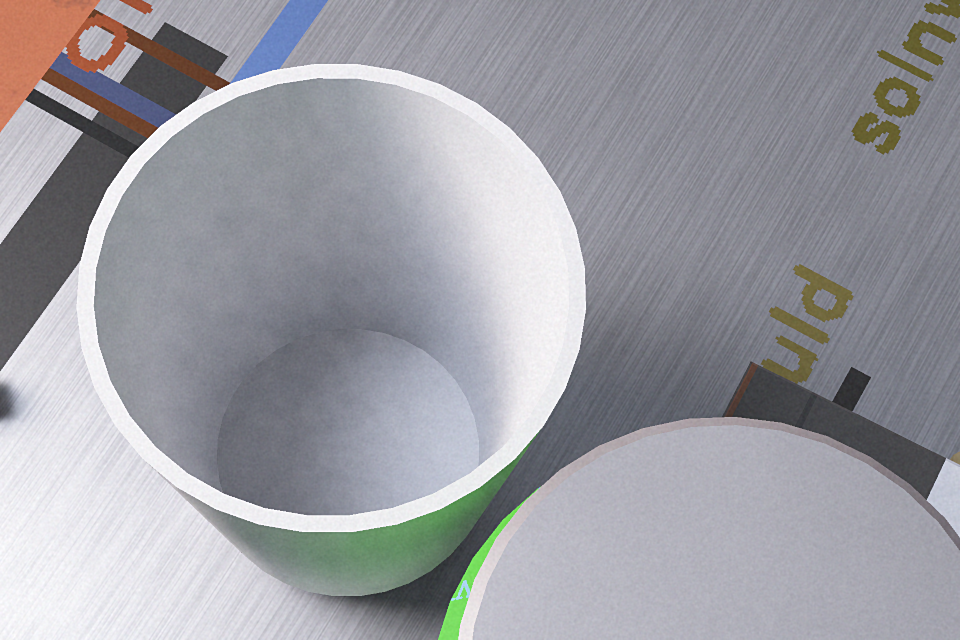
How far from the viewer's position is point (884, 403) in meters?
0.470

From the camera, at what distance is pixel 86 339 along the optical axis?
1.207 ft

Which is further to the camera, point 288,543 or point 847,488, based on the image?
point 288,543

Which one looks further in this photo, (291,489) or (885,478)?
(291,489)

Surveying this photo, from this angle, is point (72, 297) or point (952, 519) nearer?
point (952, 519)

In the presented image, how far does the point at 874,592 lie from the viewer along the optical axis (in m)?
0.303

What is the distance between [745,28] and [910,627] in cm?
23.4

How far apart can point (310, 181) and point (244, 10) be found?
0.101m

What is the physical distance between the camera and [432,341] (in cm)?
46.2

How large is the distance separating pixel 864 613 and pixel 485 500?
0.108m

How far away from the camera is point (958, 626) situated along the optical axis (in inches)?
11.87

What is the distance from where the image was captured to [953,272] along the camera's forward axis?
0.483 meters

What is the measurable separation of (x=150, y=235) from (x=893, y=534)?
15.9cm

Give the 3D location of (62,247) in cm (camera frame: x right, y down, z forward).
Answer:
(-9.5, -1.7, 47.9)

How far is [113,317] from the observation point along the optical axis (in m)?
0.383

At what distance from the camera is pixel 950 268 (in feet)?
1.585

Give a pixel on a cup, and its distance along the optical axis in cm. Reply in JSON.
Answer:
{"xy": [333, 316], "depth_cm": 46.4}

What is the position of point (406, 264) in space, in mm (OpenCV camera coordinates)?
(-15, -12, 441)
